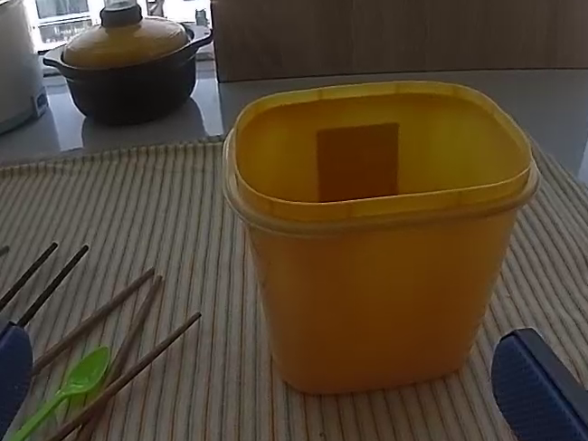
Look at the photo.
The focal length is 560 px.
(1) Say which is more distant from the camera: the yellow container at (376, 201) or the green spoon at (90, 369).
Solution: The more distant is the green spoon.
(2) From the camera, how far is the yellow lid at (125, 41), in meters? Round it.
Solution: 0.58 meters or so.
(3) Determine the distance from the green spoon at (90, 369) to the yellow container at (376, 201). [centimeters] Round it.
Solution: It's about 21 centimeters.
